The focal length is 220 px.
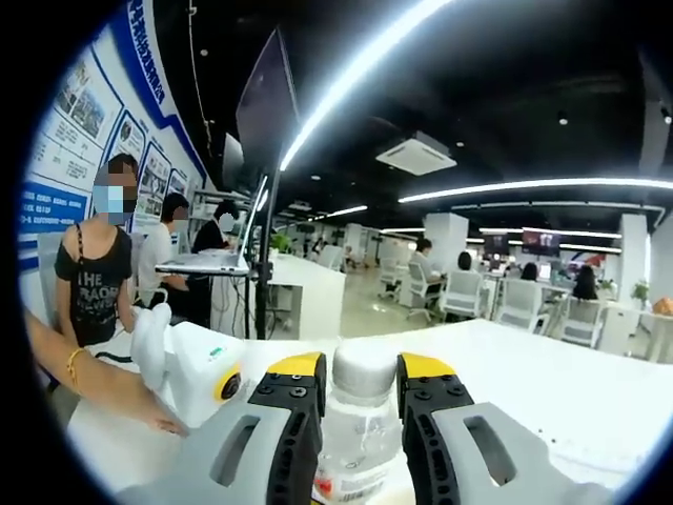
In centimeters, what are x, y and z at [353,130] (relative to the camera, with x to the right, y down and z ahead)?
(-5.1, -193.3, 307.6)

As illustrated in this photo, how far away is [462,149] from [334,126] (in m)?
2.02

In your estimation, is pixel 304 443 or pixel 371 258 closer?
pixel 304 443

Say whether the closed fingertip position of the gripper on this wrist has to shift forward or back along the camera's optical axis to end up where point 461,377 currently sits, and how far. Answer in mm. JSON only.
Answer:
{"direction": "forward", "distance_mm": 244}

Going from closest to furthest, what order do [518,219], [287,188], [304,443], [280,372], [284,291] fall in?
[304,443]
[280,372]
[284,291]
[518,219]
[287,188]

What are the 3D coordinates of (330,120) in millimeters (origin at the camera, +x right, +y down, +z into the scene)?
(-393, -2018, 2876)

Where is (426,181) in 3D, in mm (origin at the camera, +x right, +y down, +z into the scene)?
(1427, -1537, 4284)

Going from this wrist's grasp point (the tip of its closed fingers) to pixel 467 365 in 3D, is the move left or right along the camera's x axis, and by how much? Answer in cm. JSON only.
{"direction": "right", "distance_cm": 24.0}

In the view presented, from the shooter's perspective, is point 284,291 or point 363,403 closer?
point 363,403

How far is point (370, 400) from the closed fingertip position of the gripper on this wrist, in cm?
3.5

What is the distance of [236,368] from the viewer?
0.11m

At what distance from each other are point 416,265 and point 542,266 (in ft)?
6.57

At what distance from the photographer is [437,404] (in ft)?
0.20

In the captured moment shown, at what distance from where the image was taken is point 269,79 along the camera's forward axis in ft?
1.50

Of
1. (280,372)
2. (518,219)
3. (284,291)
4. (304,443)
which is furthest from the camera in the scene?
(518,219)

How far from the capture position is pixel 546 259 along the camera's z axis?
2.19m

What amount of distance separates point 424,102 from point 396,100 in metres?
0.34

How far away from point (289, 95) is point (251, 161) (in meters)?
0.51

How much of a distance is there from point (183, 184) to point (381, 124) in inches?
141.73

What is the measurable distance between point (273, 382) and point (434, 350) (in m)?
0.53

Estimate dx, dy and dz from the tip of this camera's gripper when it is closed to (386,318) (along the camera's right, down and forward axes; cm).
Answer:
(44.5, 91.3, 324.8)

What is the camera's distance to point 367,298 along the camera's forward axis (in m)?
4.46

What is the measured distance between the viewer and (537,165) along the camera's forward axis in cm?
255.3

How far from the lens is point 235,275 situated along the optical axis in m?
0.52

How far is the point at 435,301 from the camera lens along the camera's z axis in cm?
350.8

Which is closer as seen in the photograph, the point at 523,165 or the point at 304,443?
the point at 304,443

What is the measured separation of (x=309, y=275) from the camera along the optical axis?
1.92 metres
